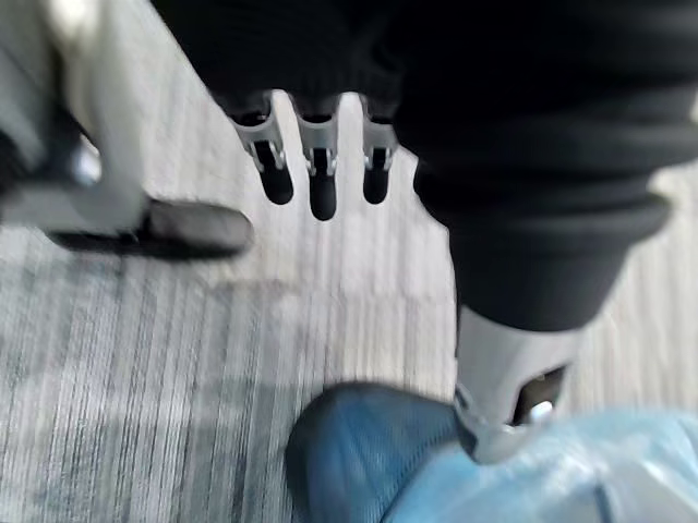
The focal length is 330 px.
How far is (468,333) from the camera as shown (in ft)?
0.218

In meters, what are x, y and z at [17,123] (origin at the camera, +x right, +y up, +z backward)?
(-0.114, 0.049, -0.109)

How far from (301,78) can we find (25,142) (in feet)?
0.391

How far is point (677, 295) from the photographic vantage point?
0.737 metres

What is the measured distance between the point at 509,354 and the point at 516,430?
2.4 centimetres

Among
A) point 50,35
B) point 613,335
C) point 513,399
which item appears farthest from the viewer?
point 613,335

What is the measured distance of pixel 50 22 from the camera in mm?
105

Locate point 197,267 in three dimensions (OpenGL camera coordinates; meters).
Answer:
(-0.189, 0.004, -0.388)

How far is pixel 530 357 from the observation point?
6.2 centimetres

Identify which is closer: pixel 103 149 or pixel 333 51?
pixel 333 51

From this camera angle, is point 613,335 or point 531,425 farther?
point 613,335

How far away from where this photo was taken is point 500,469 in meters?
0.161

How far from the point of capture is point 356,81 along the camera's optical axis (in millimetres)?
62

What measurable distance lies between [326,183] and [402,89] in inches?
4.38

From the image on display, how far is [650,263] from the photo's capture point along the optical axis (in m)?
0.710

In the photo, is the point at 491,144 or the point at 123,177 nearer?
the point at 491,144

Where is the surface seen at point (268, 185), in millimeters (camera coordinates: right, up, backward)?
(-44, 41, -159)

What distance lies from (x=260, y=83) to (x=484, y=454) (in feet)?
0.327

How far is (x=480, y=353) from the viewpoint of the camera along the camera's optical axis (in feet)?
0.217

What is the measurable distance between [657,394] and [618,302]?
20.7 cm

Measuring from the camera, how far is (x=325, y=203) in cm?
17.0

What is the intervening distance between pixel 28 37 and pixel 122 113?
0.098m

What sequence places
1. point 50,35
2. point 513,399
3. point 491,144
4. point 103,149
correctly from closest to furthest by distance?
point 491,144 → point 513,399 → point 50,35 → point 103,149
